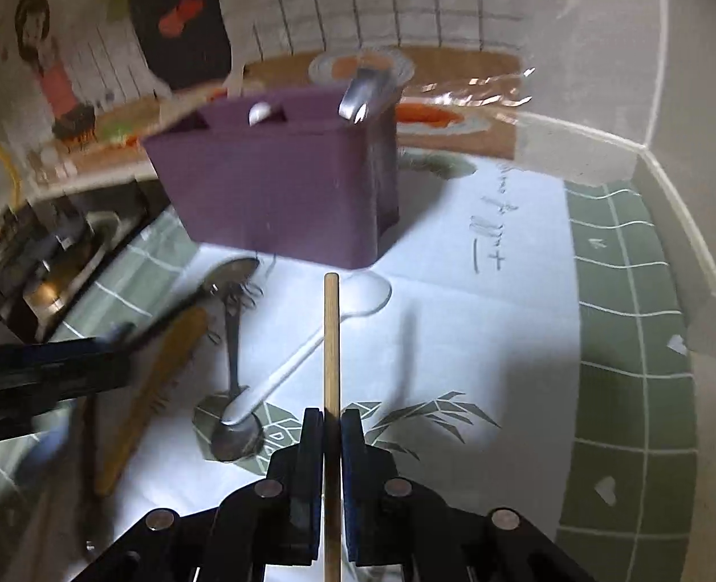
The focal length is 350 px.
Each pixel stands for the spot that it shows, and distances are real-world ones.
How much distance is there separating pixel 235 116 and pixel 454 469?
0.299 m

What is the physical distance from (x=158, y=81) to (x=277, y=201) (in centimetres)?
38.5

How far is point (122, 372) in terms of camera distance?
0.138 meters

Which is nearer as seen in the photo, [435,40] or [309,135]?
[309,135]

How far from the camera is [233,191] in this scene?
0.733ft

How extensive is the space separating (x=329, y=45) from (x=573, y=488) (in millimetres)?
420

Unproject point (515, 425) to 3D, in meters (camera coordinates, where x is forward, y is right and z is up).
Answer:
(0.156, 0.081, -0.066)

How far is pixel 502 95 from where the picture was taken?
0.938 ft

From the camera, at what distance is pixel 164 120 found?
439mm

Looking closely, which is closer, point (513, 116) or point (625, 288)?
point (625, 288)

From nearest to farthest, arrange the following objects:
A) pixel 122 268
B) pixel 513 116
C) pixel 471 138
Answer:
pixel 122 268 < pixel 513 116 < pixel 471 138

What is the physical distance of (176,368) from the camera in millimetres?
202

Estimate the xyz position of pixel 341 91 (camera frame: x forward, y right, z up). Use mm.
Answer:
(222, -9, 143)

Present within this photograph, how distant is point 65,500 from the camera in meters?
0.136

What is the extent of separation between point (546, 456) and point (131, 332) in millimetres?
289

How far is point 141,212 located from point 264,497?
1.198 feet

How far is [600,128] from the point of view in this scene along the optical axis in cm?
26.5

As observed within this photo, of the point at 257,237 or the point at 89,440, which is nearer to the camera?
the point at 89,440

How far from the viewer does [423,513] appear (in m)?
0.059

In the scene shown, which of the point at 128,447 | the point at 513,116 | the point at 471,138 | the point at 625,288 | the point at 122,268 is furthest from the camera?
the point at 471,138

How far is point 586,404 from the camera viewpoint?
154 millimetres

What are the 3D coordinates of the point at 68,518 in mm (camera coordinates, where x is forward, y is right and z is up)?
(128, -183, -139)

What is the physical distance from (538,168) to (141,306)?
0.393m
